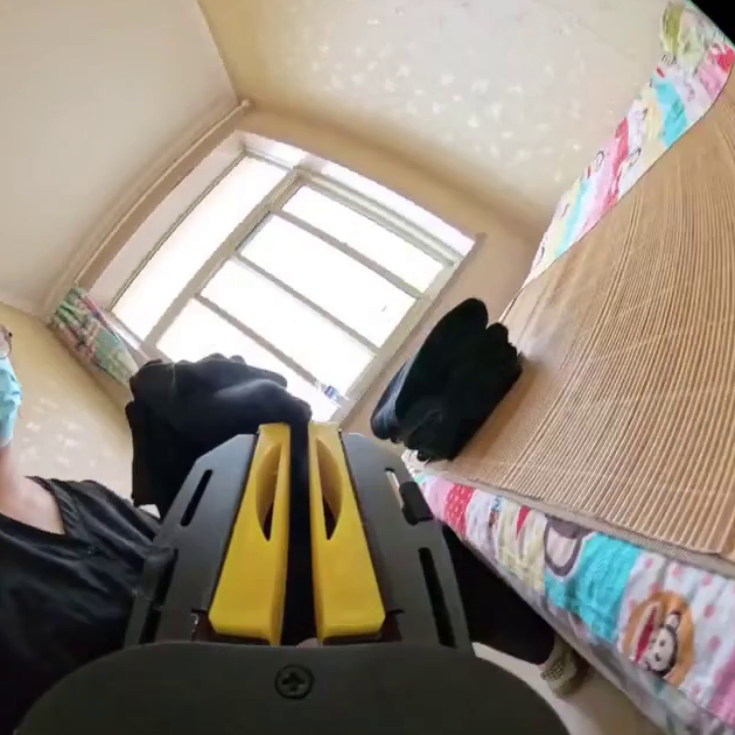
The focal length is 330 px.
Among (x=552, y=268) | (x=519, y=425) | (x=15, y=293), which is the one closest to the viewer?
(x=519, y=425)

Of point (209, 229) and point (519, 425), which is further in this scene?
point (209, 229)

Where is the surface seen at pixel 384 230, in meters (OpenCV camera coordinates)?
(0.164, -1.082, 2.566)

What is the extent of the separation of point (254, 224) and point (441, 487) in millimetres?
2590

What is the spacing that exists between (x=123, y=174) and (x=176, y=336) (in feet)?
5.414

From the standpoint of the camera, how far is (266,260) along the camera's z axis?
99.64 inches

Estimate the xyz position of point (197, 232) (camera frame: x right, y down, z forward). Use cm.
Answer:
(-143.6, -127.0, 260.7)

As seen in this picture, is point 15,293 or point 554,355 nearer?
point 554,355

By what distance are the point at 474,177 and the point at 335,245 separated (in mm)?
1146

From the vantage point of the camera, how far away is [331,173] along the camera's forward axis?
2534mm

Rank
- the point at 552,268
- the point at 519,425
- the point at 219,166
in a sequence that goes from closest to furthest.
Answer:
1. the point at 519,425
2. the point at 552,268
3. the point at 219,166

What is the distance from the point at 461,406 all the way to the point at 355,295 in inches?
67.25

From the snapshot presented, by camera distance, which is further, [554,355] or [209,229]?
[209,229]

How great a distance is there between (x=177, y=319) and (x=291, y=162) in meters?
1.715

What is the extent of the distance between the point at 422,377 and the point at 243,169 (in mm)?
2973

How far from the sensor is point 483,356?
3.086 ft

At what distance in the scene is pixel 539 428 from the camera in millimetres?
566

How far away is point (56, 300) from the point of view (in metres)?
2.095

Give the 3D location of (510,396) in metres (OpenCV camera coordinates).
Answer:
(0.375, 0.062, 0.838)

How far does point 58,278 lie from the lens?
2.126 metres

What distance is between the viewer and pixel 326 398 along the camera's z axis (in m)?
2.210

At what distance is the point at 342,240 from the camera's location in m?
2.547

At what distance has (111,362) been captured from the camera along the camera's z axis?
1914mm
